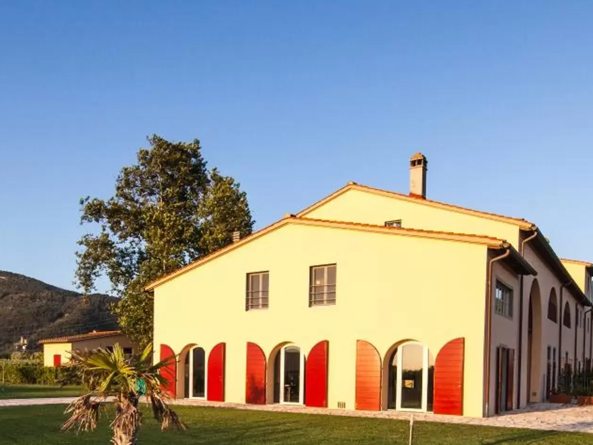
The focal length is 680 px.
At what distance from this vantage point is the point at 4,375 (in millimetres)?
44024

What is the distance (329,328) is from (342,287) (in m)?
1.44

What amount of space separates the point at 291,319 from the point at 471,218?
7249mm

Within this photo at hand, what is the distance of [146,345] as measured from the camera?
7.68 m

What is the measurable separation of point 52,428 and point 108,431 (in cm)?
176

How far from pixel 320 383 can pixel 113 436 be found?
51.0ft

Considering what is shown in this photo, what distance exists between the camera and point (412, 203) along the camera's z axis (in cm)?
2515

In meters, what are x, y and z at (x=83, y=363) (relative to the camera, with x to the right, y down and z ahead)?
(-2.39, 1.59, 7.45)

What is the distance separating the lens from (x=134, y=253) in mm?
39474

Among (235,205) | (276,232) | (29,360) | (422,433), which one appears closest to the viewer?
(422,433)

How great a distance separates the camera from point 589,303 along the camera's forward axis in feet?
131

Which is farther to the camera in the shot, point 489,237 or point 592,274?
point 592,274

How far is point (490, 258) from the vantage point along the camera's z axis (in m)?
20.0

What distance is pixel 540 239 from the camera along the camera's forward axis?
79.4 ft

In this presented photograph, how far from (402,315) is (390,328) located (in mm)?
577

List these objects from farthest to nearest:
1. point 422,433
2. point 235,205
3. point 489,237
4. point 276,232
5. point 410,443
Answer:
point 235,205 → point 276,232 → point 489,237 → point 422,433 → point 410,443

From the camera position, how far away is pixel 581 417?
20812 mm

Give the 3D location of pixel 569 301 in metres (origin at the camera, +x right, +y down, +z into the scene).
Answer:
(13.93, 4.10, 34.62)

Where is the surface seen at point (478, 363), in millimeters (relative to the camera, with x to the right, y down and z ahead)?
(5309, 4159, 19676)

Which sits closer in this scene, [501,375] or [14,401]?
[501,375]

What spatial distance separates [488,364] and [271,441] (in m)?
8.71

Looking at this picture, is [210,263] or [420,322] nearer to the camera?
[420,322]

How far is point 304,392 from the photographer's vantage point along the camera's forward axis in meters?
22.6
